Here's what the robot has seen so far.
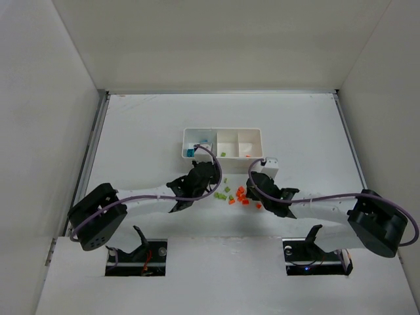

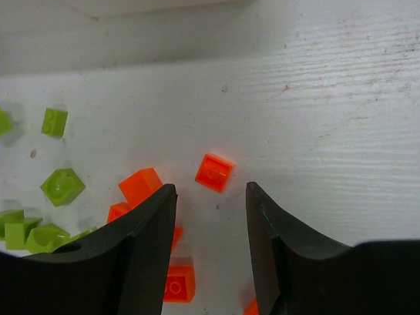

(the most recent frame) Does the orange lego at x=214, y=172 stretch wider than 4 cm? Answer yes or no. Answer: no
